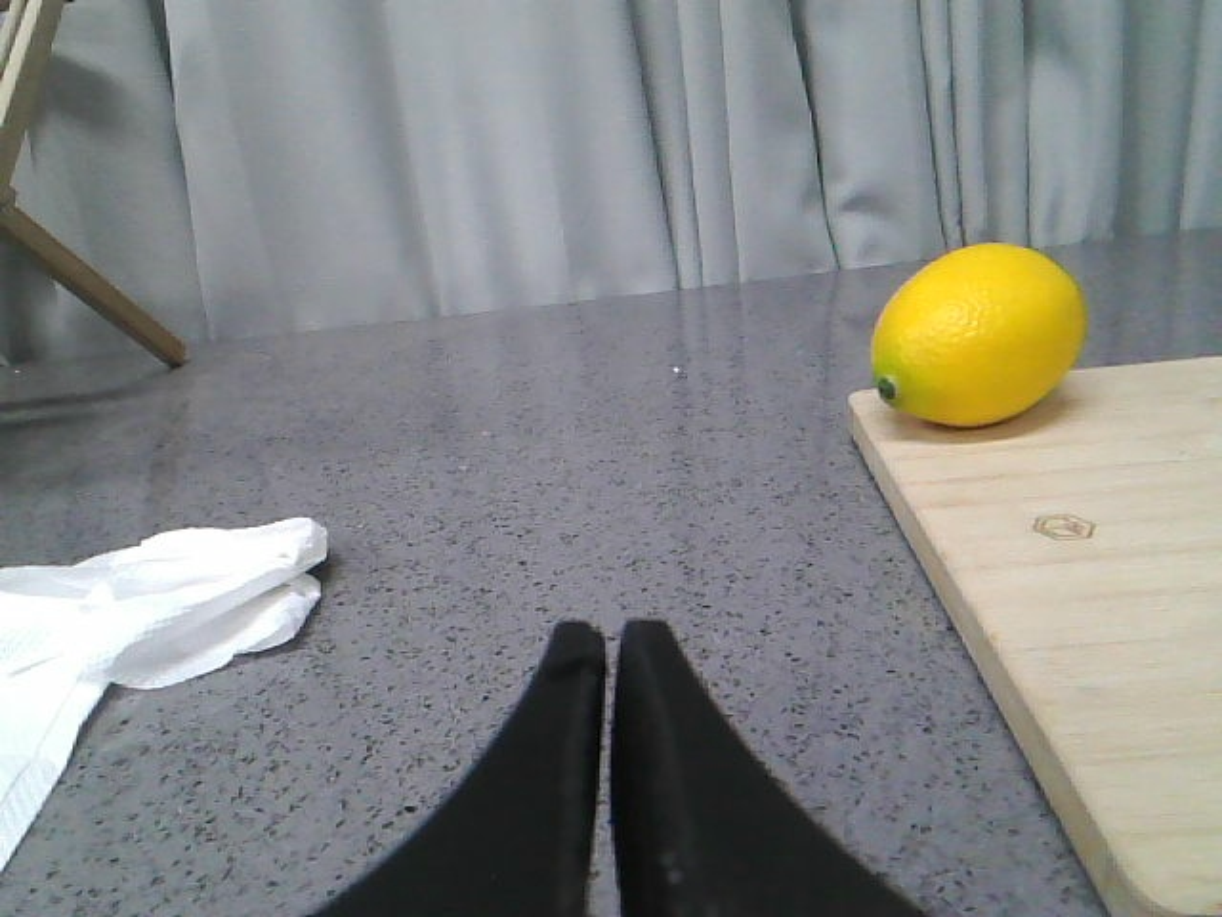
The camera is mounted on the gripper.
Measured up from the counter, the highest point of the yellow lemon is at 8 cm.
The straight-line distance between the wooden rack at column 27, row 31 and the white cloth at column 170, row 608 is 46 cm.
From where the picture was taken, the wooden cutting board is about 29 cm away.
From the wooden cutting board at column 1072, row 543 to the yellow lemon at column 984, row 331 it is 9 cm.
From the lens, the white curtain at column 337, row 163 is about 71 cm away.
